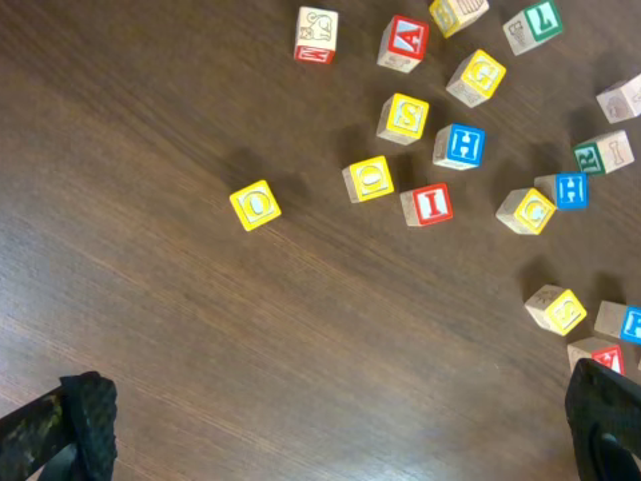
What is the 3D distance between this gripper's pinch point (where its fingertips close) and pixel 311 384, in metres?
0.292

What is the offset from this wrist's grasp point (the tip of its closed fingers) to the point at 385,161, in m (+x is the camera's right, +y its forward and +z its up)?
(0.051, 0.248, 0.097)

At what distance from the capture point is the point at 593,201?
0.408 metres

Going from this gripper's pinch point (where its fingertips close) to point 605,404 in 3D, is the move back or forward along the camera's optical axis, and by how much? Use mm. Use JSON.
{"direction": "back", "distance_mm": 18}

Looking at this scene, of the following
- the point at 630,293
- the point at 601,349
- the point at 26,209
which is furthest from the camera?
the point at 630,293

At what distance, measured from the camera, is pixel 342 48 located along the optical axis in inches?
14.48

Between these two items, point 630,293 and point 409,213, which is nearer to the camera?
point 409,213

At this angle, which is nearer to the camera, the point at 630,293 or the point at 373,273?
the point at 373,273

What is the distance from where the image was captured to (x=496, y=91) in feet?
1.278

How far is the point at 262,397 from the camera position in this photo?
0.367 meters

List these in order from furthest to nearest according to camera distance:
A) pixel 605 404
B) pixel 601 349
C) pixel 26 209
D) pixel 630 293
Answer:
pixel 630 293 > pixel 601 349 > pixel 26 209 > pixel 605 404

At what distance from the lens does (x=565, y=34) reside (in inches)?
15.70

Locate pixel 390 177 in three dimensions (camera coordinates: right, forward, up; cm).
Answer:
(6.1, 37.7, 5.5)

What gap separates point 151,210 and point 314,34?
0.617ft

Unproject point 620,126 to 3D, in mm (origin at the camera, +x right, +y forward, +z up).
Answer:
(289, 410, 110)

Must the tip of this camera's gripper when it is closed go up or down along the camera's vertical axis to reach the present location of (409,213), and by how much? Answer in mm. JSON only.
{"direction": "up", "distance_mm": 57}

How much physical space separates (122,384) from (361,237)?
0.229m

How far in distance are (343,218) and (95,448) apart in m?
0.298

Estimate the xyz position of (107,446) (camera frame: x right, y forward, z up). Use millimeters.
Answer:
(-46, 93, -44)

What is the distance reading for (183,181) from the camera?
1.153ft

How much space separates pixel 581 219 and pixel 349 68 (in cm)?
26.0

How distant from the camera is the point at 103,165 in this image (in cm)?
34.2

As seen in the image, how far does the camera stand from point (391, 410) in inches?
15.12

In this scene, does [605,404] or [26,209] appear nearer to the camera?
[605,404]

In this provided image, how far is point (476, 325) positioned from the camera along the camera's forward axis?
393mm

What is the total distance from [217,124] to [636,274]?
41.9cm

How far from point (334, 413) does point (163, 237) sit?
208 mm
